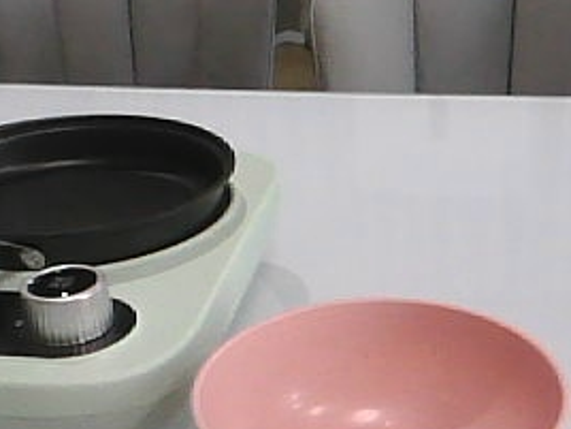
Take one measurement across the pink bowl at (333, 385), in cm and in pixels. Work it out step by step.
Physical size ≈ 13.1 cm
Opposite edges: (192, 406), (562, 385)
Size in pixels = sqrt((562 - 192)^2 + (406 - 385)^2) = 371 px
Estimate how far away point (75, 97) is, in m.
0.899
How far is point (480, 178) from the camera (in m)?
0.721
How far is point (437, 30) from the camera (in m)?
1.320
